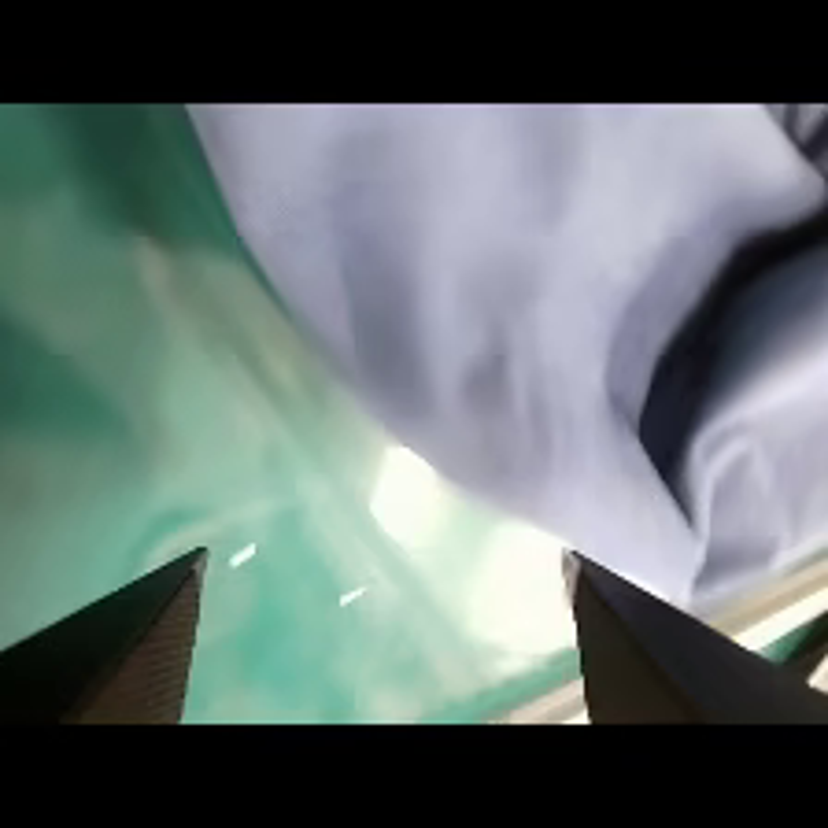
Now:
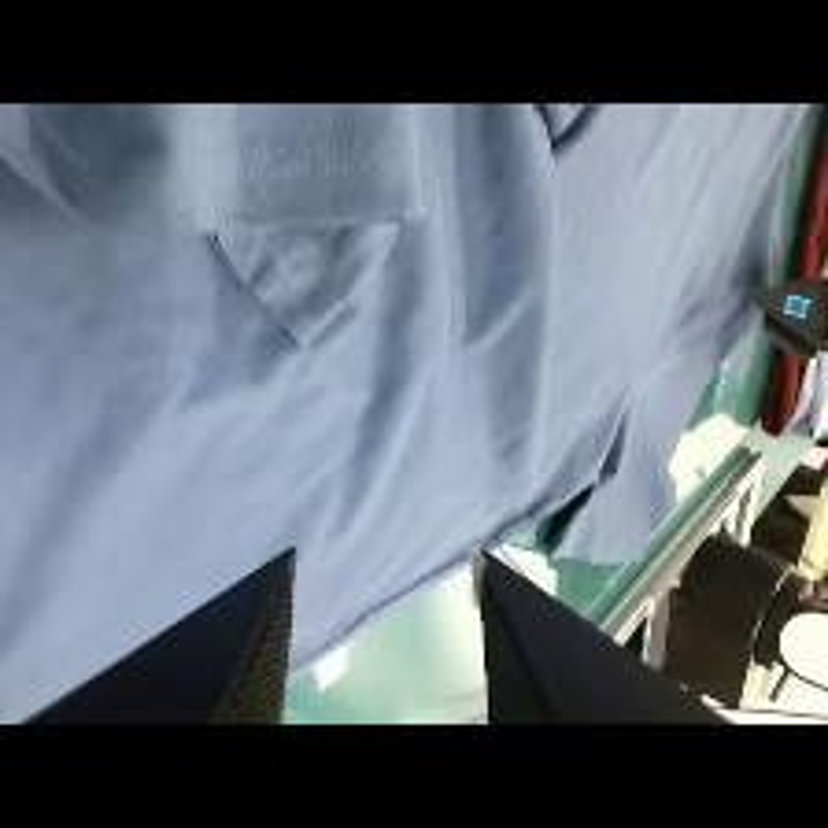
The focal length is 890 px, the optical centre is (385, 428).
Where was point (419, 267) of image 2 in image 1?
out of view
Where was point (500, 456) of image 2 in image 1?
out of view
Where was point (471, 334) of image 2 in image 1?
out of view
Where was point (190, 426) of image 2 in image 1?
out of view
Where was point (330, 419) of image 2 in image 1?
out of view
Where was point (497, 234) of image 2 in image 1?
out of view
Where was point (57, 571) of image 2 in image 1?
out of view
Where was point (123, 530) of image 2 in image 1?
out of view
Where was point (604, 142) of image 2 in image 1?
out of view
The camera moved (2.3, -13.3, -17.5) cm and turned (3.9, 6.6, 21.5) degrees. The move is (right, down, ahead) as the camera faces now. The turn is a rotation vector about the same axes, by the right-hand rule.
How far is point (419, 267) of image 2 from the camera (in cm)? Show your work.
In image 1: out of view, so can't triangulate
Estimated depth: about 35.0 cm
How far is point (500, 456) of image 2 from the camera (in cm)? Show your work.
In image 1: out of view, so can't triangulate
Estimated depth: about 45.1 cm
